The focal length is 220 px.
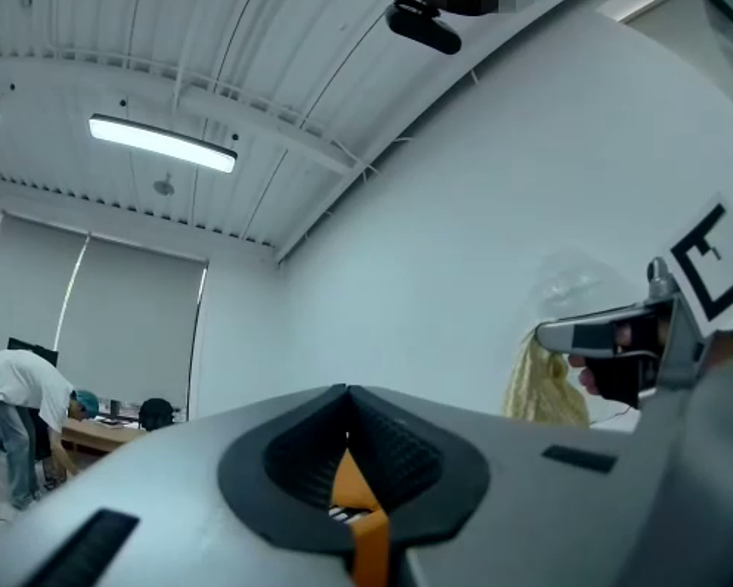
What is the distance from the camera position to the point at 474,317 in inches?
40.37

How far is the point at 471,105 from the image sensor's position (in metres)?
1.123

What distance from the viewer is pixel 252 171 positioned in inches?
73.91

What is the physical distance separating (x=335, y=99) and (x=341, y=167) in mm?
561

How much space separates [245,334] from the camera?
275.5 cm

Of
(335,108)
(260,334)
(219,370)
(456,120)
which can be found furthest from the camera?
(260,334)

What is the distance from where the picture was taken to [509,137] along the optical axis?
0.930 m

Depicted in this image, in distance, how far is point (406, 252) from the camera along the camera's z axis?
4.718 feet

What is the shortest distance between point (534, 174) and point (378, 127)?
1345 millimetres

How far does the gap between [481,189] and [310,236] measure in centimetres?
215.6

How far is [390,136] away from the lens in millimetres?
1496

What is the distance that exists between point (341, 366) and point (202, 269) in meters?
2.496

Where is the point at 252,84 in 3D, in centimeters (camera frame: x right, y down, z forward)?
(-79.9, -150.9, 109.3)

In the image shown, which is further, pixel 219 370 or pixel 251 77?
pixel 219 370

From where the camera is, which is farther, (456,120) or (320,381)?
(320,381)

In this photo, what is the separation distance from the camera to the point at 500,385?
0.870m

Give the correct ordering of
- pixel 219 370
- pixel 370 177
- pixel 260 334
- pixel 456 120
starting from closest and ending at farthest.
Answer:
pixel 456 120, pixel 370 177, pixel 219 370, pixel 260 334

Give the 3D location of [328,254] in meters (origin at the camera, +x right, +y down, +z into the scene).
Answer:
(-0.400, -0.409, 2.278)

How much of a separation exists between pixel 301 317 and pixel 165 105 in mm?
2405

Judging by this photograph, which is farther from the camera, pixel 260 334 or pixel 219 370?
pixel 260 334

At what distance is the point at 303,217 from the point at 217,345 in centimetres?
201.6

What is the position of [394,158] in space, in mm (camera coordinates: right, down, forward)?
(251, -1126, 1674)

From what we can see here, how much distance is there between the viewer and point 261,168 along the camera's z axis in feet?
6.108
